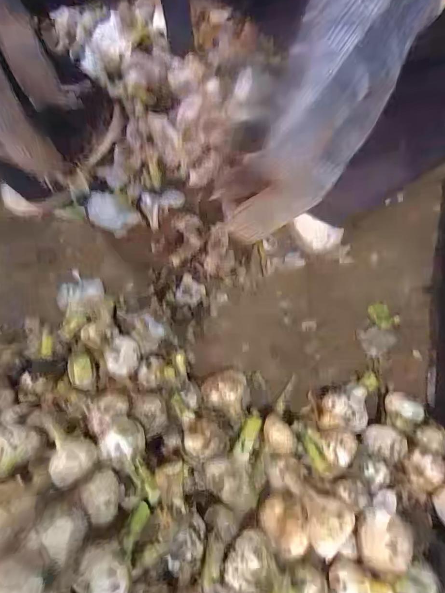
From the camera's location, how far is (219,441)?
0.442 m

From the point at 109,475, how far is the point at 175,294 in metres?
0.268

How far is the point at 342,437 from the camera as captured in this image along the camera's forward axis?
43.4 centimetres

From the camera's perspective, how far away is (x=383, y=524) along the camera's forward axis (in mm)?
376

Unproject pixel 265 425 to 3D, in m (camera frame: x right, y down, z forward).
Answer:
(0.057, 0.171, 0.470)

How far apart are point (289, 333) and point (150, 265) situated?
24.9 cm

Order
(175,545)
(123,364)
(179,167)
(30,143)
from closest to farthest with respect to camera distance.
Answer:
(30,143) < (175,545) < (123,364) < (179,167)

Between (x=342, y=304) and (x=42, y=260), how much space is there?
0.490 m

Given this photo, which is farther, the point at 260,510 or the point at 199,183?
the point at 199,183

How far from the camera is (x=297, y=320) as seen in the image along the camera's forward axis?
1.845 ft

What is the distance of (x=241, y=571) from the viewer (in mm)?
364

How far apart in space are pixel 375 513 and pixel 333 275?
336mm

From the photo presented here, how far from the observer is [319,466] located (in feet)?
1.449

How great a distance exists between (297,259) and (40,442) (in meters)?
0.435

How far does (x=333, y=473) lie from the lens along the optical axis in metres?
0.439

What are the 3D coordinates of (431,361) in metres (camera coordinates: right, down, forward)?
(0.320, 0.099, 0.539)

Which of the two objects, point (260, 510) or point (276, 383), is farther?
point (276, 383)

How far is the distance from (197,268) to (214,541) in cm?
36.4

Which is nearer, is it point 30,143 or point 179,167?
point 30,143

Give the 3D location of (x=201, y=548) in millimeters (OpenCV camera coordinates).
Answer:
(-22, 269, 380)

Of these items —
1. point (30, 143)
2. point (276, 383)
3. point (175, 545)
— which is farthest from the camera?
point (276, 383)

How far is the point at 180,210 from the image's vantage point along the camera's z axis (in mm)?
593

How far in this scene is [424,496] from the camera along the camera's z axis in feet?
1.435
